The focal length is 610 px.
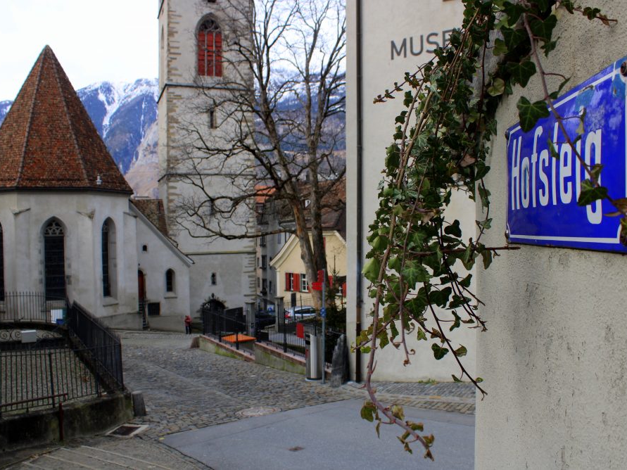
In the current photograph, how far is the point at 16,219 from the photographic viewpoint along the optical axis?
27.1m

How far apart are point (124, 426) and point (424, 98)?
31.2 feet

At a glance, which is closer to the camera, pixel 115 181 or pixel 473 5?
pixel 473 5

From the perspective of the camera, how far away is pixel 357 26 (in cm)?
1392

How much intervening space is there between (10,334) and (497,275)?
1755 centimetres

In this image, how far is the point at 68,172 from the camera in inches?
1117

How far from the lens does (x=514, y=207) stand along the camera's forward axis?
238cm

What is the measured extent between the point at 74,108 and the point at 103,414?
24029 millimetres

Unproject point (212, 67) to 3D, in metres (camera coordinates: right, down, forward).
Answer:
(-6.69, -11.08, 40.04)

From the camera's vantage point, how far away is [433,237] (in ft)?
7.82

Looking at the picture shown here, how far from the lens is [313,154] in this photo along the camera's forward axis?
904 inches

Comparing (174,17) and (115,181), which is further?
(174,17)

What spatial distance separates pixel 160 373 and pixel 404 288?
15297 mm

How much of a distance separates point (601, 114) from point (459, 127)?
101cm

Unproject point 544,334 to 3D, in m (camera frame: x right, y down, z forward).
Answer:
(0.79, 0.34, 2.09)

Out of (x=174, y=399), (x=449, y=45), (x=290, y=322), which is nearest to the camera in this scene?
(x=449, y=45)

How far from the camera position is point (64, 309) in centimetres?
2485

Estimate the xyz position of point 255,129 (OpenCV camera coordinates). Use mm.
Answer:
(-2557, -4635, 26562)

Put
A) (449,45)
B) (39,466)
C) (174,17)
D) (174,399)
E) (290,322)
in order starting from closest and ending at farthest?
(449,45), (39,466), (174,399), (290,322), (174,17)

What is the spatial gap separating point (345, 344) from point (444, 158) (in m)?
12.0

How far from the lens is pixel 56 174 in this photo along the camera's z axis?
2803cm

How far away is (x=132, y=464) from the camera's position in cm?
803

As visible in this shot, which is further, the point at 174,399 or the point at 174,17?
the point at 174,17
